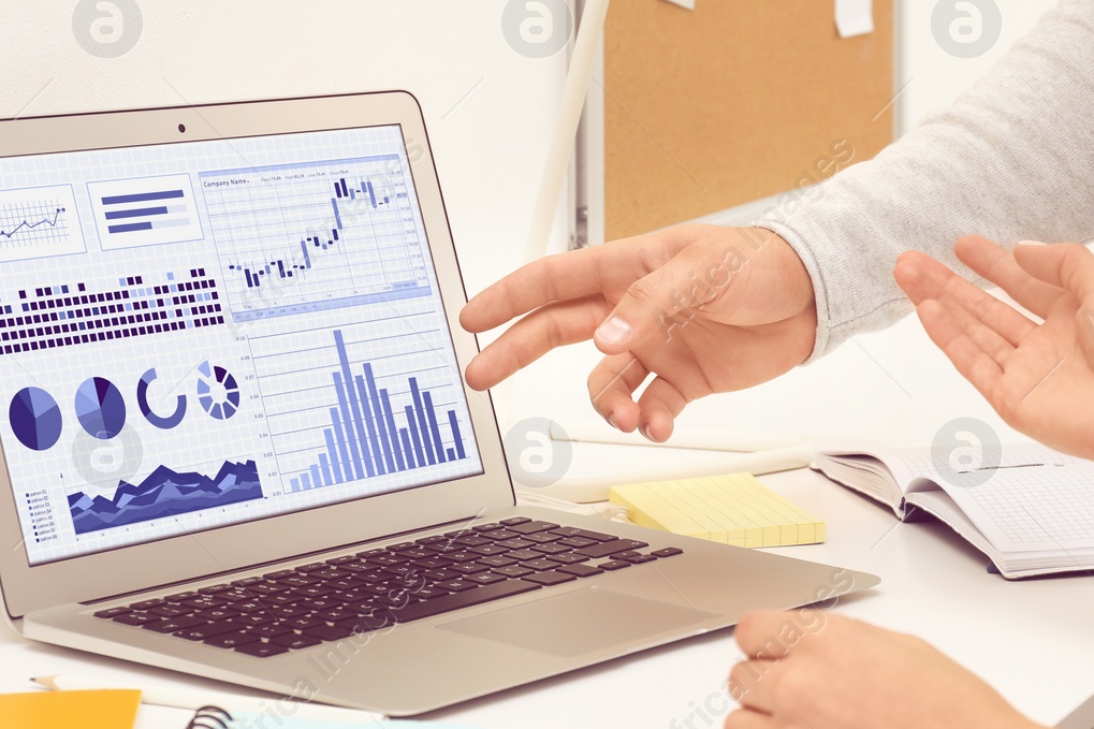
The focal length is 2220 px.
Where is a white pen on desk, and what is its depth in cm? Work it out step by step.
Position in the image: (200, 697)
Opposite edges: (31, 680), (382, 717)
Span in the image = sqrt((382 - 31)**2 + (717 - 680)**2) = 353 px
Real span ~ 14.1 cm
Depth = focal length * real span / span in the image = 2220 * 14.1 / 353 = 88.7 cm
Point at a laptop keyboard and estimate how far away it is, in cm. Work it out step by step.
Position in the image: (383, 585)
Opposite edges: (100, 616), (677, 550)
Span in the image = sqrt((677 - 100)**2 + (616 - 550)**2) = 581 px
Real span ~ 26.0 cm
Depth = focal length * real span / span in the image = 2220 * 26.0 / 581 = 99.3 cm
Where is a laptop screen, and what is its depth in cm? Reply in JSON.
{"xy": [205, 331], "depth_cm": 103.7}
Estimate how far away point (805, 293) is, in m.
1.197
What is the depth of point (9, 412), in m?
0.964
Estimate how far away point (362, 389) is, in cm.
108.8
